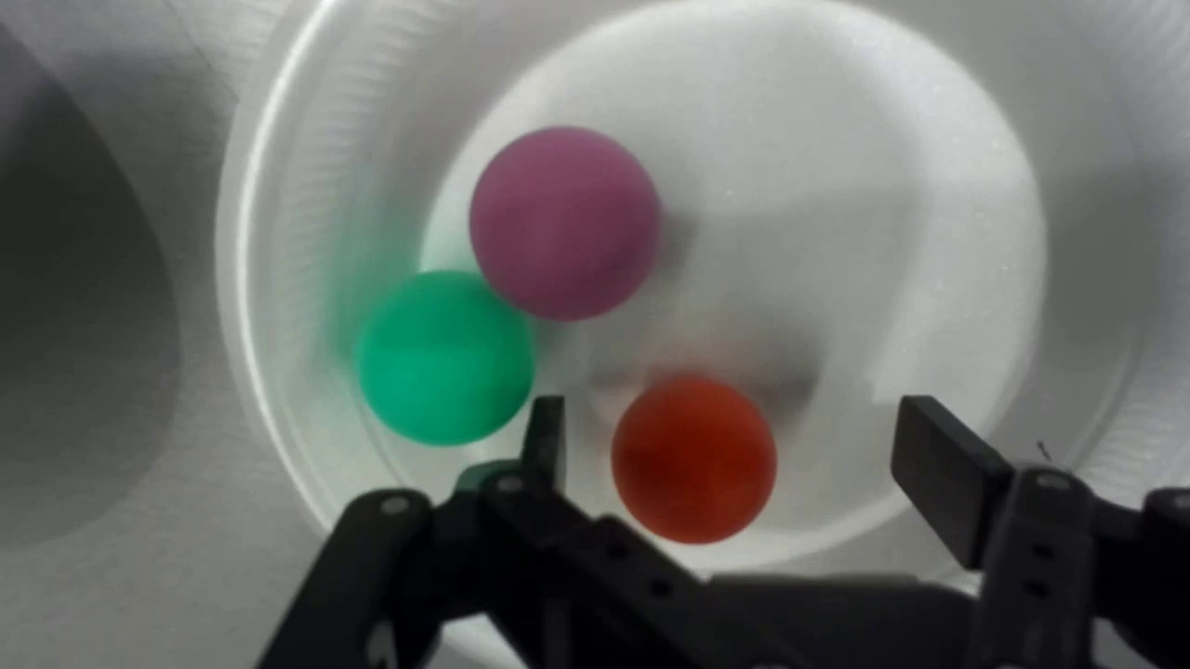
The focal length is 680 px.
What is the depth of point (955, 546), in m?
0.135
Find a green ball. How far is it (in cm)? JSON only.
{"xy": [446, 357], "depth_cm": 14.8}
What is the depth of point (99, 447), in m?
0.197
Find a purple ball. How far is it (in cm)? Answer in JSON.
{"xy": [565, 222], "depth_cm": 13.8}
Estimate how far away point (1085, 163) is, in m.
0.157
